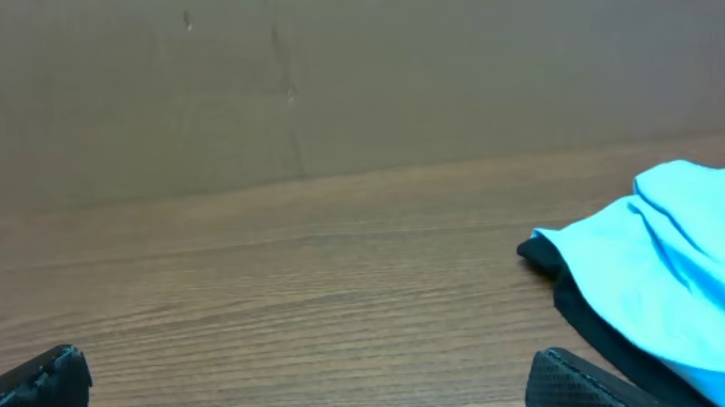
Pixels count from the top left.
how much do we shift the wrist sideways to center the fingers on the black fabric at column 639, row 367 Right 203 mm.
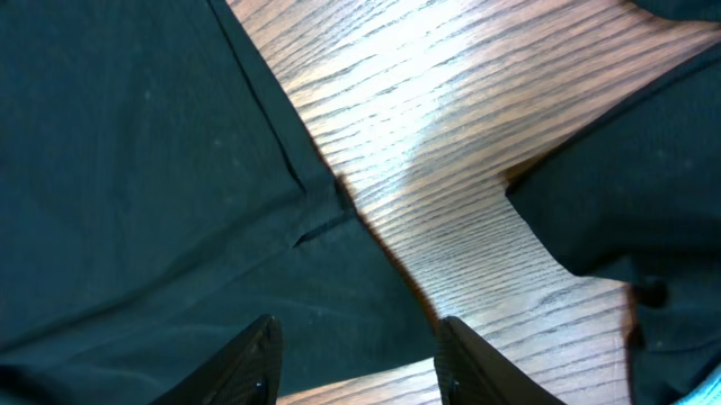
how much do we shift the wrist sideways to center the fingers on the black fabric at column 184, row 230 Left 116 mm.
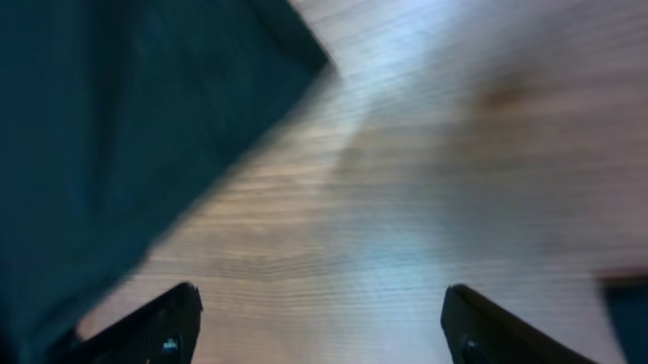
how much do we shift the wrist sideways to center the fingers on the black fabric at column 149, row 84 Left 102 mm.
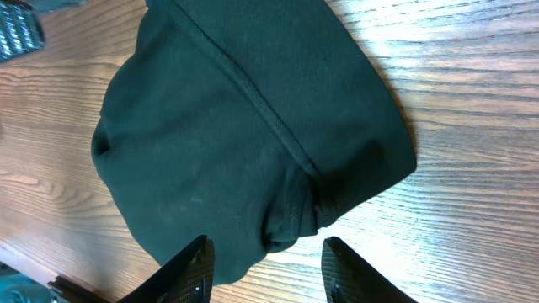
how much do we shift the wrist sideways to center the fingers on the black fabric at column 251, row 138 Left 12 mm.
